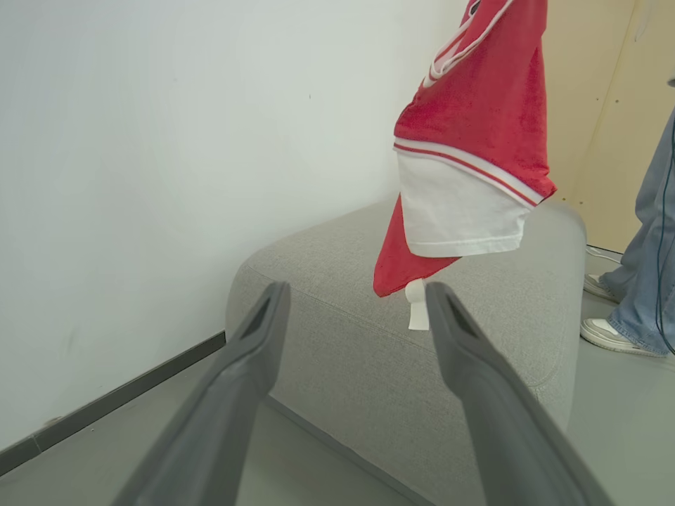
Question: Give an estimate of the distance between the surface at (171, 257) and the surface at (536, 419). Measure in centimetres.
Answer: 78.2

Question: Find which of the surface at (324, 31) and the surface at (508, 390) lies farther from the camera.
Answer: surface at (324, 31)

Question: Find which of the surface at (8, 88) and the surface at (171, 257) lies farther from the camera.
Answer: surface at (171, 257)

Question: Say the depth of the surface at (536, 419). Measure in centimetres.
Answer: 6.1

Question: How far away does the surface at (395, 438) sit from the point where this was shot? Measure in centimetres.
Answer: 46.4

